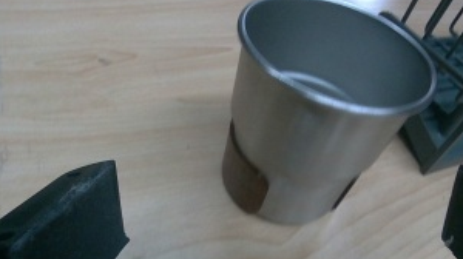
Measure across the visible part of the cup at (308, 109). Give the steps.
Actual span ≈ 6.4 cm
Opposite edges: (232, 101), (404, 120)
Apparent span = √((404 - 232)² + (120 - 101)²) = 173 px
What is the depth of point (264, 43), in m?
0.150
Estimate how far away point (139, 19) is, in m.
0.263
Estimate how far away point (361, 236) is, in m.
0.175
